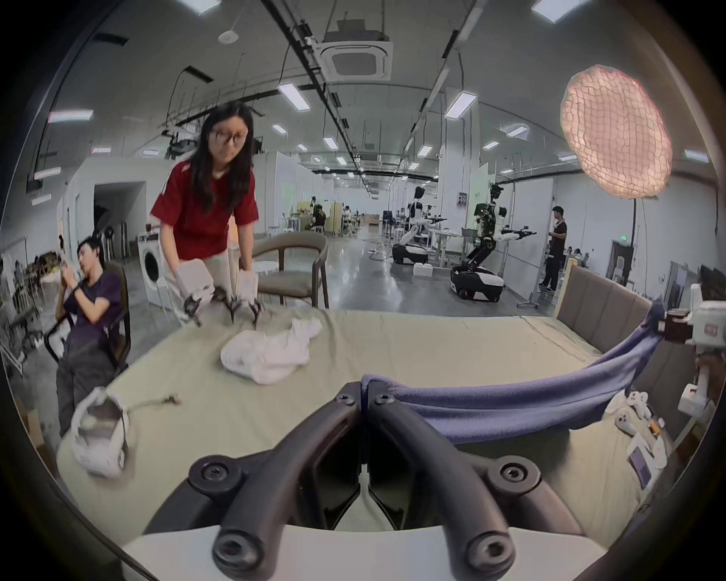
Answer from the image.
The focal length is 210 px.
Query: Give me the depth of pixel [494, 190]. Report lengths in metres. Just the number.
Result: 2.22
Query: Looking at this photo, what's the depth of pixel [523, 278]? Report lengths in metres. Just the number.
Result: 2.58
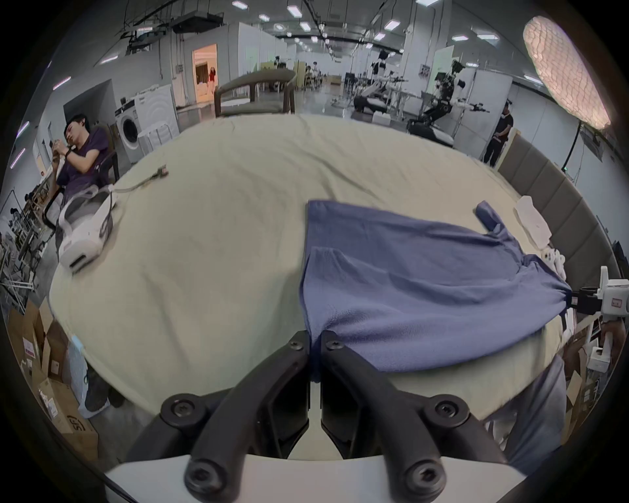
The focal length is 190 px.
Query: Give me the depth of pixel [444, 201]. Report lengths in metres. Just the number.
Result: 0.40
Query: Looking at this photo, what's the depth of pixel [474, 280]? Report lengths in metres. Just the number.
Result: 0.23
